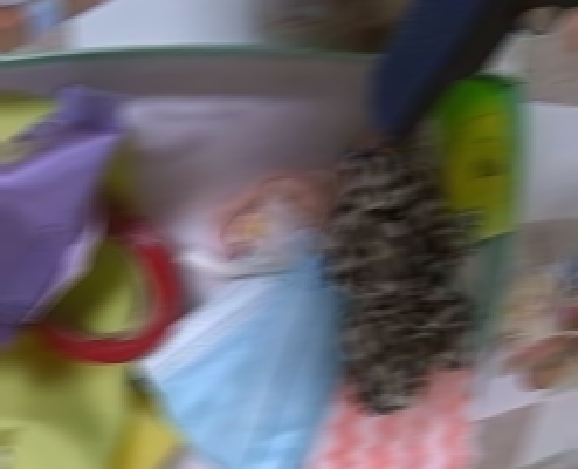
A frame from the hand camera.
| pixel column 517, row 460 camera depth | 13.3 inches |
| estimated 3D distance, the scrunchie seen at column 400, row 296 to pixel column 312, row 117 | 3.3 inches |
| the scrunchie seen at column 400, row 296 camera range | 6.3 inches |
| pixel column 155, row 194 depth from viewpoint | 7.7 inches |
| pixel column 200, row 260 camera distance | 6.9 inches |
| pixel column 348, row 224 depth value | 6.4 inches |
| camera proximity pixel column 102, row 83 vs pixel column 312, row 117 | Pixel column 102, row 83 |
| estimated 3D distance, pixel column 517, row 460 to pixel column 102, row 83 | 13.8 inches |
